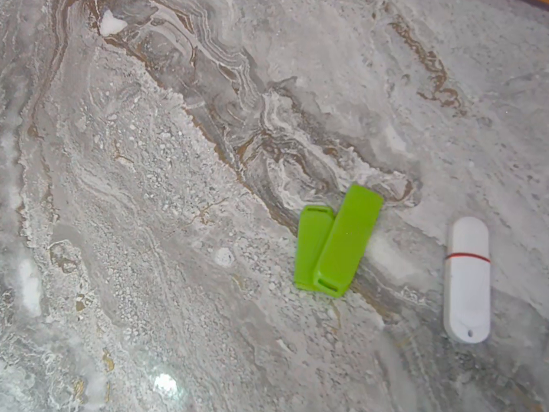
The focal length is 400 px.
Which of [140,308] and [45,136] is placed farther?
[45,136]

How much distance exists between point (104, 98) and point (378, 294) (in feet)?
0.65

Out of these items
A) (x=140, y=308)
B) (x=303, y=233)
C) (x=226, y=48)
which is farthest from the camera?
(x=226, y=48)

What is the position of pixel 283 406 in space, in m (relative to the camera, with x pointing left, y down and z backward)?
(-0.004, 0.092, -0.197)

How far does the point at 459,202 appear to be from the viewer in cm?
24.6

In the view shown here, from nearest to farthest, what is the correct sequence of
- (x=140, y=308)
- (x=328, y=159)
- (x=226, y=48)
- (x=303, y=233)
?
(x=140, y=308) < (x=303, y=233) < (x=328, y=159) < (x=226, y=48)

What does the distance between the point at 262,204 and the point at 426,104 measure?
10.9cm

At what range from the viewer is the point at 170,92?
0.835ft

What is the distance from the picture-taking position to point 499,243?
240 millimetres

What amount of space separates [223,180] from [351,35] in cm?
12.0

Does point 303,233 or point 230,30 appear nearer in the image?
point 303,233

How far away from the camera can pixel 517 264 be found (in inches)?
9.33

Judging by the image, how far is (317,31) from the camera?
0.28 meters

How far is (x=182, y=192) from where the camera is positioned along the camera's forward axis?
0.23 metres

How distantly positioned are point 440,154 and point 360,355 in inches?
4.48

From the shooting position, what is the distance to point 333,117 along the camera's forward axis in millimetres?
258

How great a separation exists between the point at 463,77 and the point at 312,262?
0.14 m

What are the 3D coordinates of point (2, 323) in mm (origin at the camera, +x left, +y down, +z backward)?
(153, 62, -191)

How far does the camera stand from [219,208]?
23.0 cm

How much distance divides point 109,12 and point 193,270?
0.19m

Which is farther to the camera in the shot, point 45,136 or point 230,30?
point 230,30

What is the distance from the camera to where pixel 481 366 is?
0.22 meters

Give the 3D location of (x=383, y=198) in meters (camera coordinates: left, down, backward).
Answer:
(-0.055, -0.003, -0.243)
